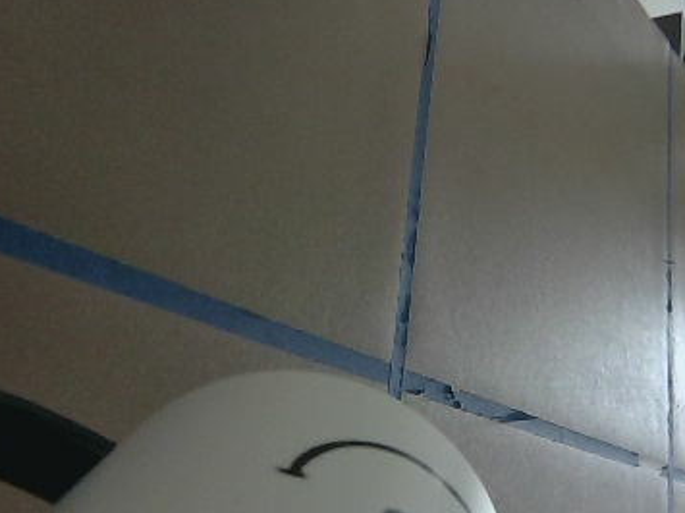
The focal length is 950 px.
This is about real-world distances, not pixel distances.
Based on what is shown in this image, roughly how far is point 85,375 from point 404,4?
0.28 meters

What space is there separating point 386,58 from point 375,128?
4.4 centimetres

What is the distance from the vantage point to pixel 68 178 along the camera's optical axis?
1.076ft

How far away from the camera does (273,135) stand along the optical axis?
1.343 ft

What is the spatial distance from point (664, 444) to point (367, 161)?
1.419ft

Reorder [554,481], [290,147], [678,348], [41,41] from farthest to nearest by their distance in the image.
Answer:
[678,348] > [554,481] > [290,147] > [41,41]

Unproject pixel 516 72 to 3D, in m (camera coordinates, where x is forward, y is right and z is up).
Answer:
(0.603, 0.112, 0.120)

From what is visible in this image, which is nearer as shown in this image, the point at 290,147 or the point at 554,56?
the point at 290,147

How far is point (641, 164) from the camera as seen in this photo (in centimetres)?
78.2

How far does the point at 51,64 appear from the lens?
32.8cm

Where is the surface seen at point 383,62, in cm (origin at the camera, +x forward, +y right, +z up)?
(48.3, 2.0, 9.9)

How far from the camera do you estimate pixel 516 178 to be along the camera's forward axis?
0.59 meters

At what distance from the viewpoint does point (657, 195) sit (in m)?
0.80

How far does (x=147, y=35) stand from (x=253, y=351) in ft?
0.41

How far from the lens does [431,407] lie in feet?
1.56

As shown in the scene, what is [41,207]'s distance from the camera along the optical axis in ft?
1.04

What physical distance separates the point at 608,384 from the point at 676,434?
0.15 meters

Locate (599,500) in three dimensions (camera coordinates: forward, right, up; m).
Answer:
(0.634, 0.174, -0.168)

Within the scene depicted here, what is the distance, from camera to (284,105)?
417 mm

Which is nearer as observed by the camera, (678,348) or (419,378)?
(419,378)

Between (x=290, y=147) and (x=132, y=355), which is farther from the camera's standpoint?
(x=290, y=147)

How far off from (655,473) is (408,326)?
0.36m

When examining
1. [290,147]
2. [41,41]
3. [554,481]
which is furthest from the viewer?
[554,481]
